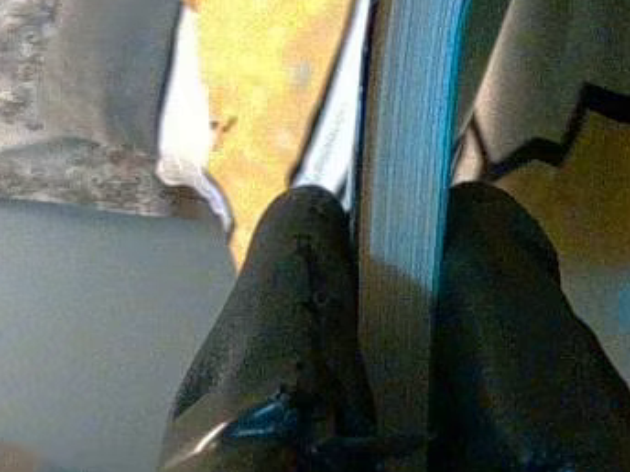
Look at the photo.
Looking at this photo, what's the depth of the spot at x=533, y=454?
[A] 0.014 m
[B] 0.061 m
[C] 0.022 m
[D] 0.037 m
[B]
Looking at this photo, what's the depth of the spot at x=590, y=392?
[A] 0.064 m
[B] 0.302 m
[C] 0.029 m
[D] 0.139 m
[A]
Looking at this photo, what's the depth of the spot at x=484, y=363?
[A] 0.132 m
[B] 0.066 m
[B]
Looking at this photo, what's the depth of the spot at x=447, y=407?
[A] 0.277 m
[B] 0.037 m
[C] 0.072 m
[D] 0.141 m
[C]
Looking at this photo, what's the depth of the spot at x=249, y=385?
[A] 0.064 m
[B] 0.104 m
[A]
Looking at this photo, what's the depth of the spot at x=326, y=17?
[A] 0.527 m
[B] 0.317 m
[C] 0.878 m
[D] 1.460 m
[B]
